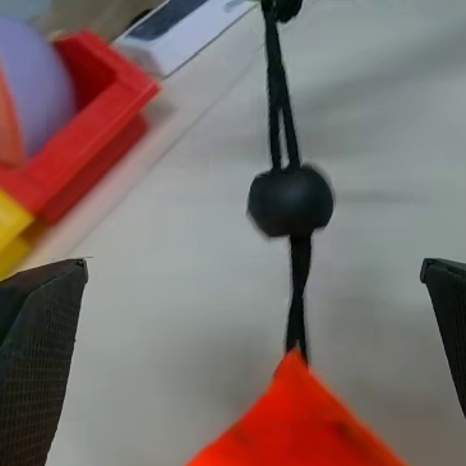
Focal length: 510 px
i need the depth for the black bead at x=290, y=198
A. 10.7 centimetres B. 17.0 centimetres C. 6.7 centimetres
A
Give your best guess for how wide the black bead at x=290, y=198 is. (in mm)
19 millimetres
